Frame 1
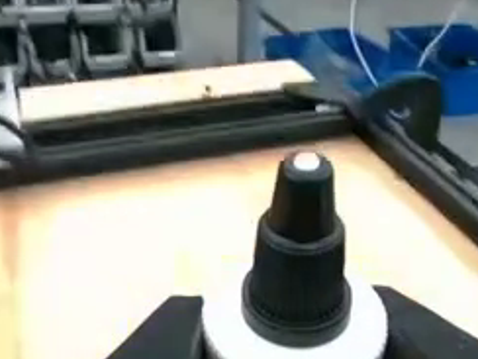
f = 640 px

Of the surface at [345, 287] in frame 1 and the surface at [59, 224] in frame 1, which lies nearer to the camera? The surface at [345, 287] in frame 1 is closer.
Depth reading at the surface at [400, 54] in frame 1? It's 2.612m away.
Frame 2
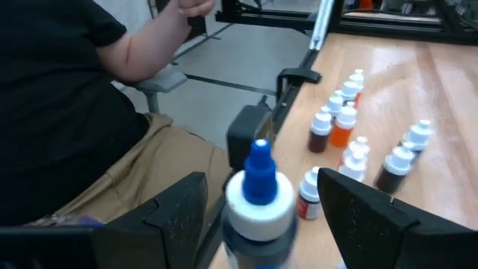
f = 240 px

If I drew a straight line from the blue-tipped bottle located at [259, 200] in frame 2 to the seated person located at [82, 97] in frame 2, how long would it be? Roughly 0.455m.
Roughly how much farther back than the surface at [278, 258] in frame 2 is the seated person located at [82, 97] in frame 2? Looks like 0.328m.
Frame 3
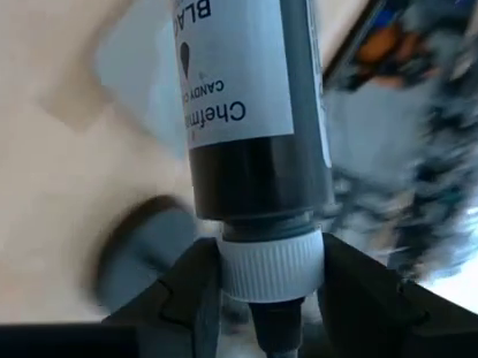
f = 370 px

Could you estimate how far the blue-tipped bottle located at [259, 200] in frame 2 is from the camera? Depth: 0.089m.
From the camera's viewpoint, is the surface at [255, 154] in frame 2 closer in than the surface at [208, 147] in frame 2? yes
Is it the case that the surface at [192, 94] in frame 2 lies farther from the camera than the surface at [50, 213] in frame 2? yes
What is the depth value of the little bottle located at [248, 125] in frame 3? Its depth is about 0.085m.
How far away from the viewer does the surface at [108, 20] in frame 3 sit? That's 0.287m.
